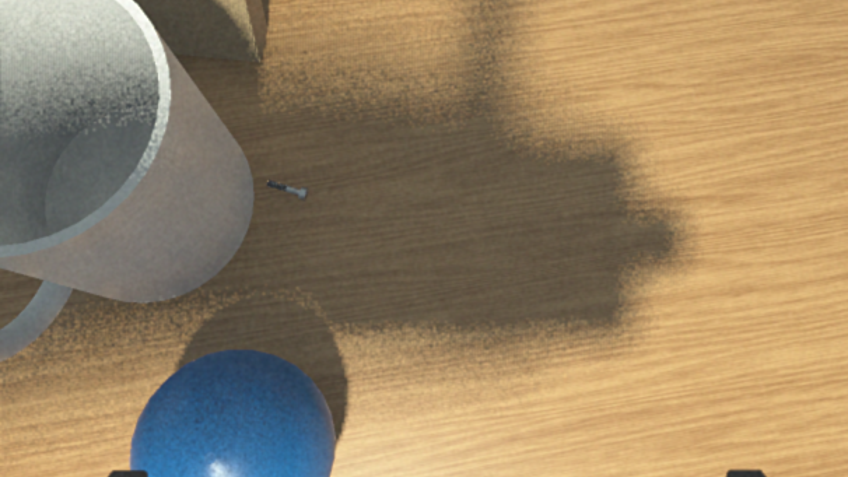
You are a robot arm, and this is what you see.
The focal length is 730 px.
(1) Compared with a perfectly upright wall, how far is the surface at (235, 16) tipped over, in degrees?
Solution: 15°
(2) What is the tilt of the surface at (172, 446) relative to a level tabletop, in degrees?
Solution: 23°
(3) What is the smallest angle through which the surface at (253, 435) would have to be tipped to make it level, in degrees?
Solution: 23°
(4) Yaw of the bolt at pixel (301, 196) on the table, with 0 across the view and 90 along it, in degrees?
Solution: 17°
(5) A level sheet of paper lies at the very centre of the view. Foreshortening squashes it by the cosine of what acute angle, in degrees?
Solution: 11°
